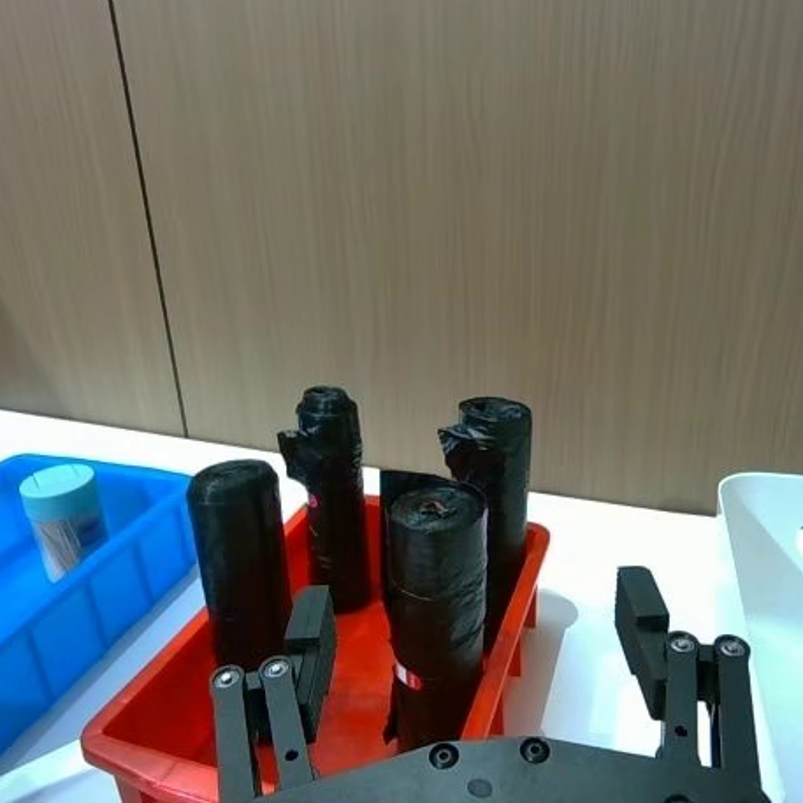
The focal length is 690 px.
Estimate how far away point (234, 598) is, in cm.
35.3
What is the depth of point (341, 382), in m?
0.684
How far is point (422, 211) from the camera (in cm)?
59.7
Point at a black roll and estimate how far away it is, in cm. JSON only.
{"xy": [324, 450], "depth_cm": 44.6}
